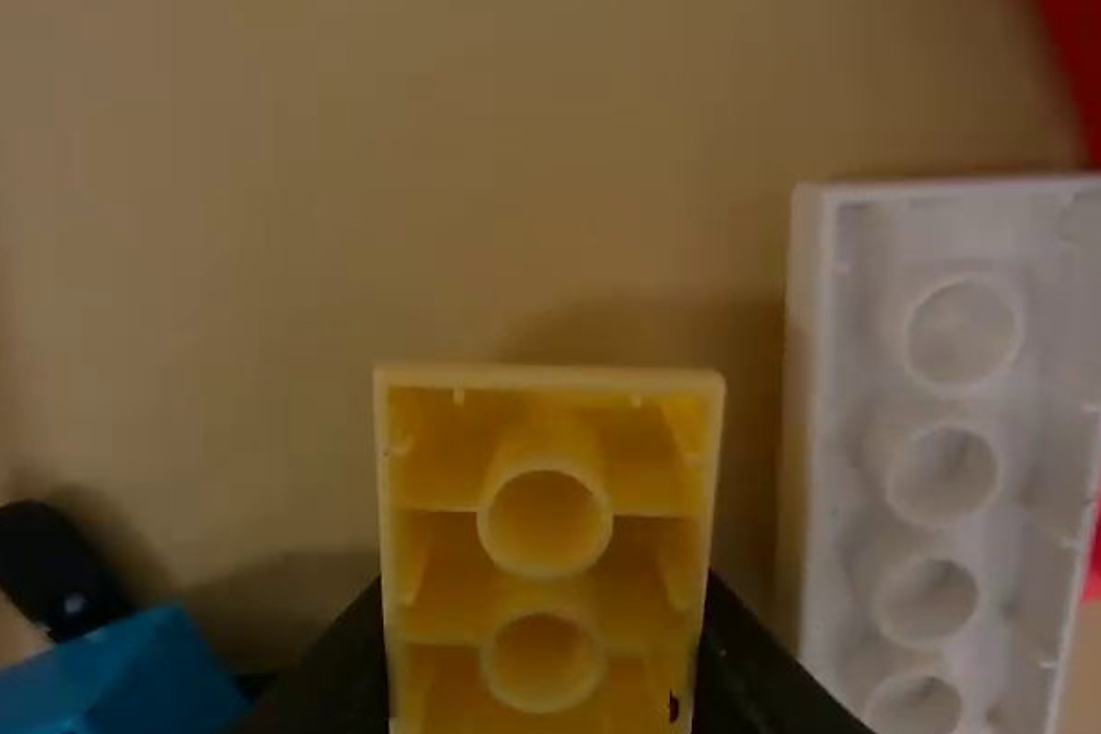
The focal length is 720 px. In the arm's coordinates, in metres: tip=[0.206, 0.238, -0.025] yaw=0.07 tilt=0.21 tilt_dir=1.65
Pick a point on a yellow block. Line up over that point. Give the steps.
Yellow block: at (545, 580)
Going straight down, the gripper lands at: (542, 602)
Error right in the picture ≈ 0.000 m
Error up in the picture ≈ 0.015 m
Picture right, in the arm's axes = (cos(yaw), sin(yaw)) = (cos(0.07), sin(0.07)) = (0.998, 0.070)
Picture up, in the arm's axes = (-sin(yaw), cos(yaw)) = (-0.070, 0.998)
Move = error right · picture right + error up · picture up = 0.000 · (0.998, 0.070) + 0.015 · (-0.070, 0.998) = (-0.001, 0.015) m
Goal = tip + move = (0.206, 0.238) + (-0.001, 0.015) = (0.205, 0.253) m
Distance to move = √((-0.001)² + 0.015²) = 0.015 m
Lined up before moving (within 0.02 m)? 0.015 < 0.02, so yes
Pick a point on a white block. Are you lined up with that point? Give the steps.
White block: at (936, 490)
Going straight down, the gripper lands at: (542, 602)
Error right in the picture ≈ 0.046 m
Error up in the picture ≈ 0.019 m
Picture right, in the arm's axes = (cos(yaw), sin(yaw)) = (cos(0.07), sin(0.07)) = (0.998, 0.070)
Picture up, in the arm's axes = (-sin(yaw), cos(yaw)) = (-0.070, 0.998)
Move = error right · picture right + error up · picture up = 0.046 · (0.998, 0.070) + 0.019 · (-0.070, 0.998) = (0.045, 0.022) m
Goal = tip + move = (0.206, 0.238) + (0.045, 0.022) = (0.251, 0.260) m
Distance to move = √(0.045² + 0.022²) = 0.050 m
Lined up (within 0.02 m)? 0.050 ≥ 0.02, so no
